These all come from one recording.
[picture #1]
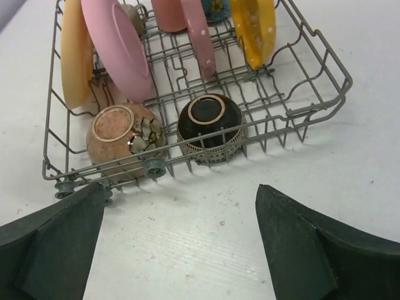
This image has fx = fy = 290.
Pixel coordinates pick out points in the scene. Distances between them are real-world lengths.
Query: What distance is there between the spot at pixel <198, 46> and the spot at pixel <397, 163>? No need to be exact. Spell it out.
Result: thirty-two centimetres
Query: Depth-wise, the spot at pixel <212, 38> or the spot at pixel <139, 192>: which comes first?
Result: the spot at pixel <139, 192>
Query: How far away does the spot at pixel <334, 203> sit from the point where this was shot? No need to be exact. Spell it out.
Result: thirty-nine centimetres
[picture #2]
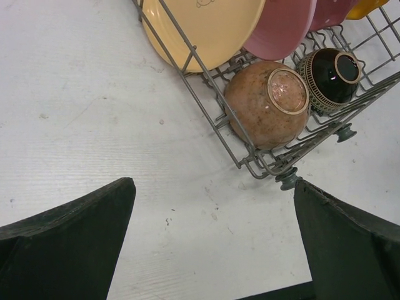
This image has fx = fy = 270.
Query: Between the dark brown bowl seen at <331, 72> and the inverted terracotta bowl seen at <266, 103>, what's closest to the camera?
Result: the inverted terracotta bowl
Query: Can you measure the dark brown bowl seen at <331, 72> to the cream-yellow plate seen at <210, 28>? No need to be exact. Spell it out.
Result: twenty centimetres
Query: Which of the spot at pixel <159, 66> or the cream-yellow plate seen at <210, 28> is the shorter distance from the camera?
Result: the cream-yellow plate seen at <210, 28>
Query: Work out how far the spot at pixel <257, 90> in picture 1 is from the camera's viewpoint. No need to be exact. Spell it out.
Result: fifty centimetres
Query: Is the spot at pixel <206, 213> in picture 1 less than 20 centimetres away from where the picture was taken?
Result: no
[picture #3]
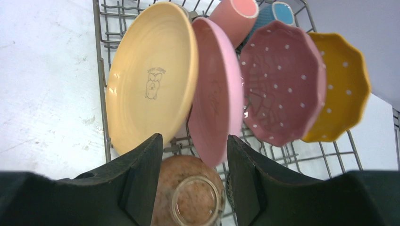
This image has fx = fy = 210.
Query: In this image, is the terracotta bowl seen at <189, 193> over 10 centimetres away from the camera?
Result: yes
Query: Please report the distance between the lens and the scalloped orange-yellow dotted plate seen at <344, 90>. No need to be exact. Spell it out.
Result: thirty-two centimetres
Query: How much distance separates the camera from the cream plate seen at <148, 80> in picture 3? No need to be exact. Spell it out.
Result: twenty-eight centimetres
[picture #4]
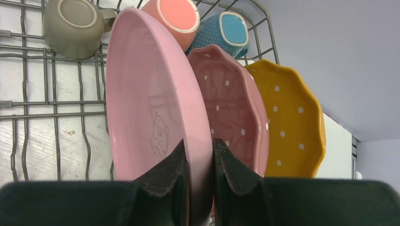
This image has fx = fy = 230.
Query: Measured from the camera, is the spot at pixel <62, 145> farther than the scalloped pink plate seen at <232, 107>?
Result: yes
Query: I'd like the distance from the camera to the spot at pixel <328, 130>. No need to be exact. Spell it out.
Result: fifty-nine centimetres
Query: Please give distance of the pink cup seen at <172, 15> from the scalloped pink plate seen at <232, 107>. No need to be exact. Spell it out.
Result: thirteen centimetres
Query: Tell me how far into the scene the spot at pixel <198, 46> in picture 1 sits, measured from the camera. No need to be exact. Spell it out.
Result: forty-one centimetres
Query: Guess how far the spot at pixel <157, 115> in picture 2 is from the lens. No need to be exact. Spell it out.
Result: thirty-seven centimetres
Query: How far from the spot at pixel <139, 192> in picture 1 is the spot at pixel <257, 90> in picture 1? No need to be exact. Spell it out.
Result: twenty-six centimetres
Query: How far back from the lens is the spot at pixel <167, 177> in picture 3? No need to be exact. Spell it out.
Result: twenty-seven centimetres
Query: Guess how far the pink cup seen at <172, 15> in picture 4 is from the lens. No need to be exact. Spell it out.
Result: twenty-seven centimetres
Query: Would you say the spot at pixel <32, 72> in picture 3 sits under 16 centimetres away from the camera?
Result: no
